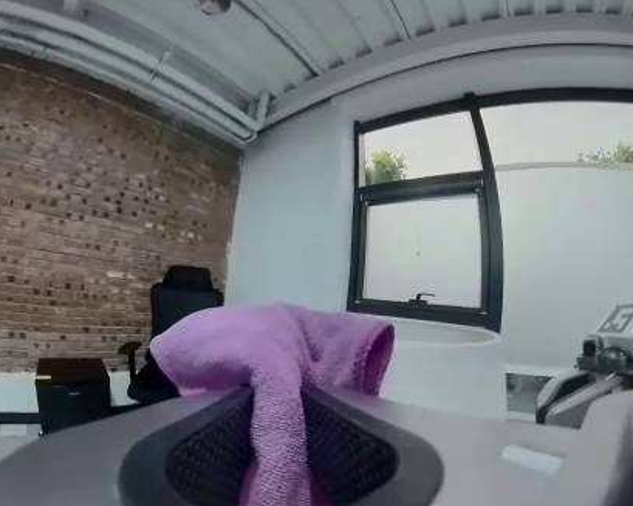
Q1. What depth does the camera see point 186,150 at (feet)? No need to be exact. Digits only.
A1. 6

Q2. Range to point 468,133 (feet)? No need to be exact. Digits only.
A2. 5

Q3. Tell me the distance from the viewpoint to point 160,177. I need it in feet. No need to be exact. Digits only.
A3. 5

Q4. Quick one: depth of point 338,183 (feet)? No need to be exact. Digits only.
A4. 5

